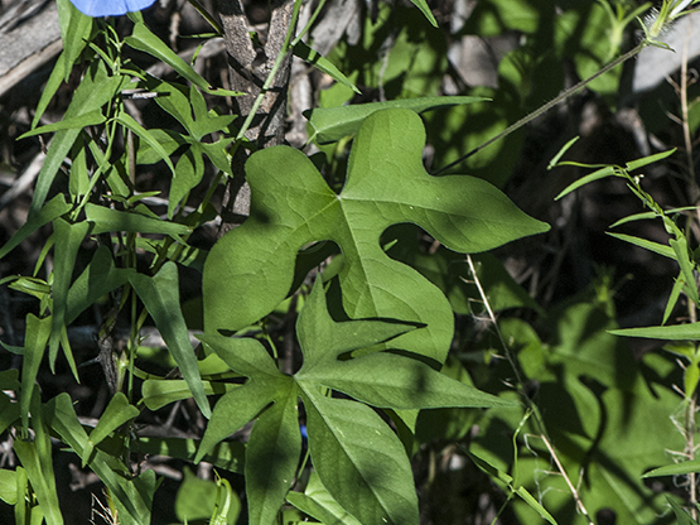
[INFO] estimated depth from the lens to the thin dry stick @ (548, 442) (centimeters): 36.8
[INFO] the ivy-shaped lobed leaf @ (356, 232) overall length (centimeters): 8.8
